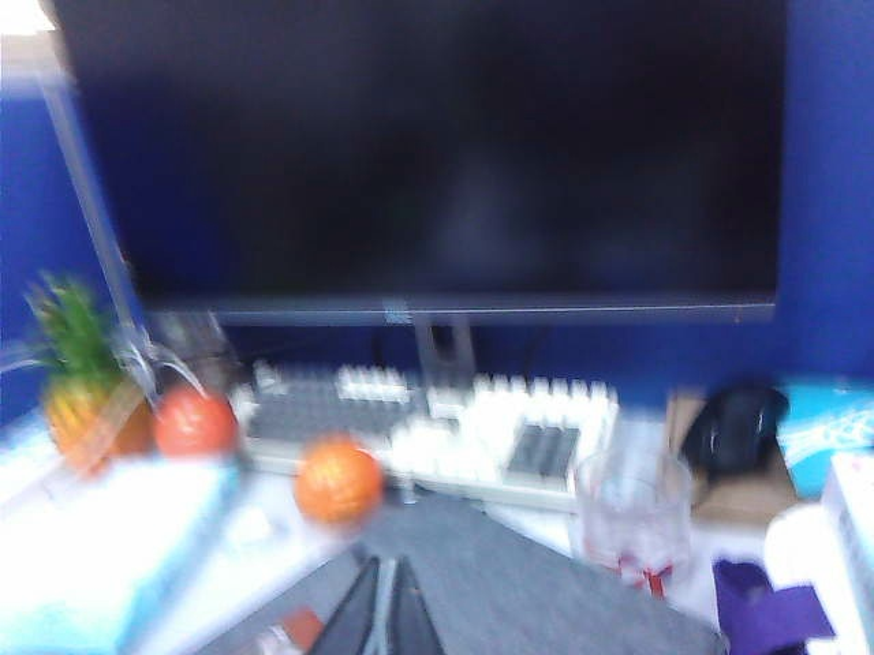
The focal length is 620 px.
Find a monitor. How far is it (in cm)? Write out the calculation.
Pixel: (335, 160)
Opposite edges: (97, 161), (780, 161)
Apparent size = 780 - 97 = 683 px
Actual size: about 59.6 cm
Distance from the camera = focal length * actual size / apparent size = 620 * 59.6 / 683 = 54.1 cm
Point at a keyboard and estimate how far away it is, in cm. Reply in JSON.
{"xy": [505, 440], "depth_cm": 58.1}
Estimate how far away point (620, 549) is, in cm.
42.2
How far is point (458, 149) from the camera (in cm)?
48.7
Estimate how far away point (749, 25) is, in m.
0.396
